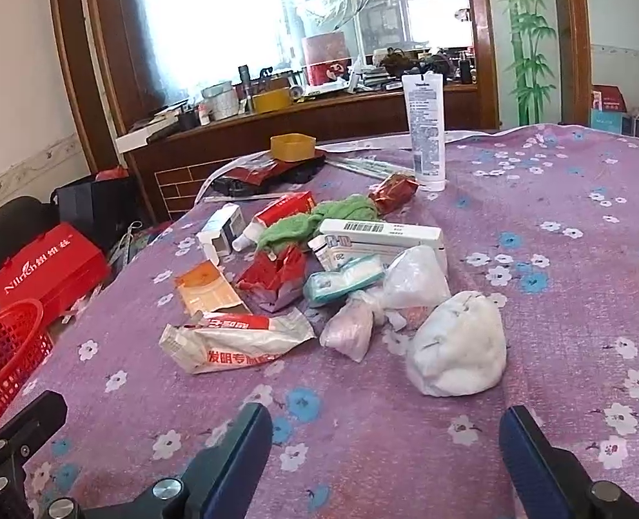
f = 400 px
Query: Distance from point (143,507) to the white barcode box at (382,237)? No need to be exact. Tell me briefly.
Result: About 29 cm.
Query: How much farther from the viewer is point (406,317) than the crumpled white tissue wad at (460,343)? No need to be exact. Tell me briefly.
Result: by 7 cm
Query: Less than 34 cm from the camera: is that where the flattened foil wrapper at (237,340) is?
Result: Yes.
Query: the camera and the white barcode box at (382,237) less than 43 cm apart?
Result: Yes.
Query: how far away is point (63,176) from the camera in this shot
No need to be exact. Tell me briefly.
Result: Point (63,176) sits about 152 cm away.
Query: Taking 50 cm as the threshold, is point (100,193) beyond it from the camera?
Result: Yes.
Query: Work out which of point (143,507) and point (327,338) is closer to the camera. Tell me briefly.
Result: The closer one is point (143,507).
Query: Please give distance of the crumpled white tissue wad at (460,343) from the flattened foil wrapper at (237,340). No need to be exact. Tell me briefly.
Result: I'd say 15 cm.
